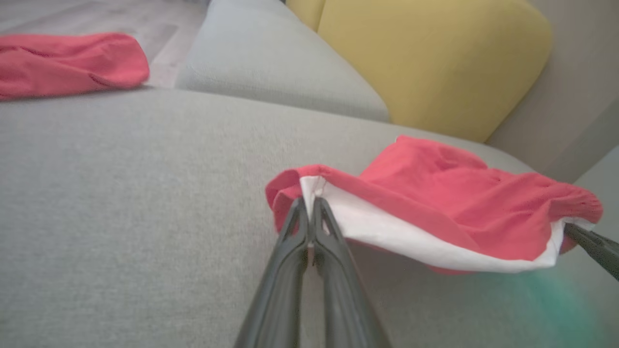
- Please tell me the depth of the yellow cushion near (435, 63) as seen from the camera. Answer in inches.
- about 23.3in
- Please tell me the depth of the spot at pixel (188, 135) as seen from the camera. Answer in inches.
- about 9.8in
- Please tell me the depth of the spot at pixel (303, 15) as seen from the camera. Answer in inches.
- about 63.5in
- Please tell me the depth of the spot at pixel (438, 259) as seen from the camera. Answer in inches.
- about 5.0in
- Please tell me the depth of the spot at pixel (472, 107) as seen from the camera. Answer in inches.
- about 24.4in
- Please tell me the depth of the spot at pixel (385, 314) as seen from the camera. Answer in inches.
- about 6.6in
